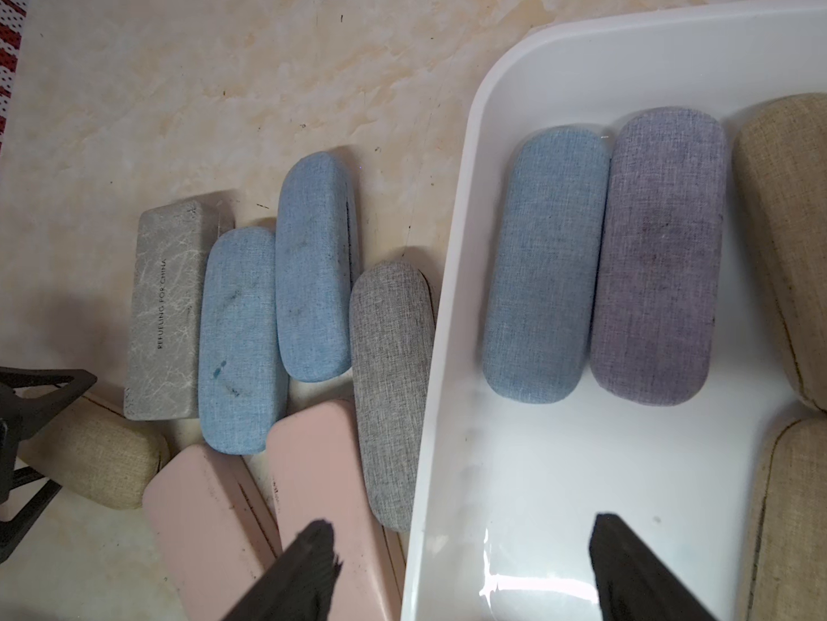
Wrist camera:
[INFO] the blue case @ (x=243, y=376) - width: 5.9 centimetres
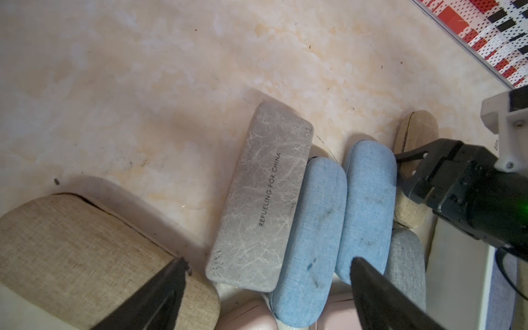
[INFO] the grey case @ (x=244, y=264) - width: 6.5 centimetres
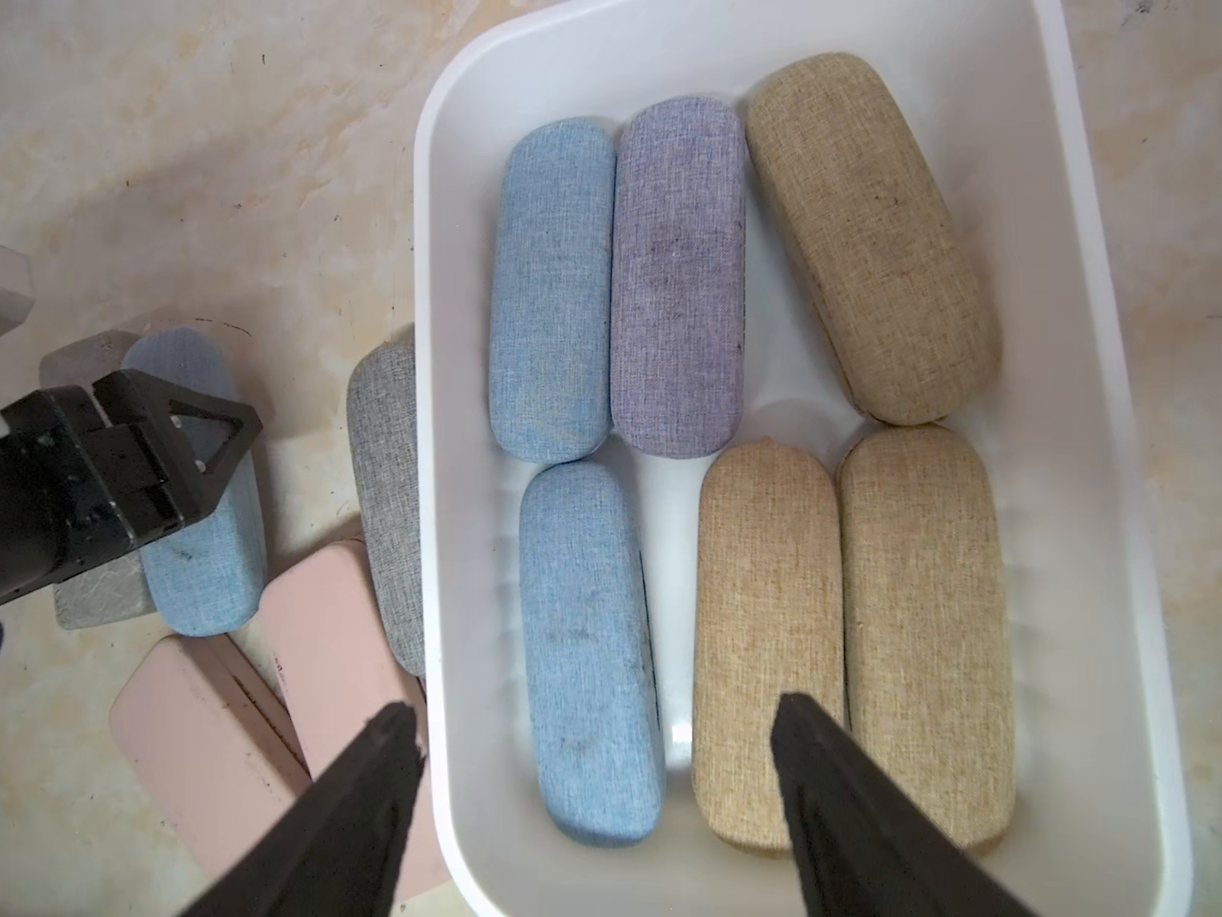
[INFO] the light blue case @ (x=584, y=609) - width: 5.9 centimetres
